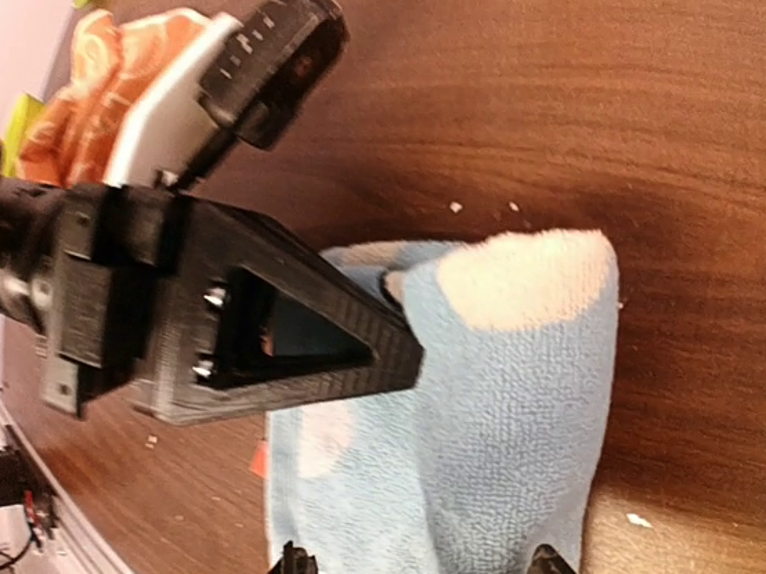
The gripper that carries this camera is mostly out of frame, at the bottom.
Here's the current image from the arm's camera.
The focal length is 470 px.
- Before grasping the orange towel at column 115, row 60, should you move the gripper right? True or false?
- False
- What's the distance from my viewpoint to the orange towel at column 115, row 60, in centimeters?
- 30.7 cm
- In image space from the wrist cam, does the gripper go up or down toward the orange towel at column 115, row 60?
- Up
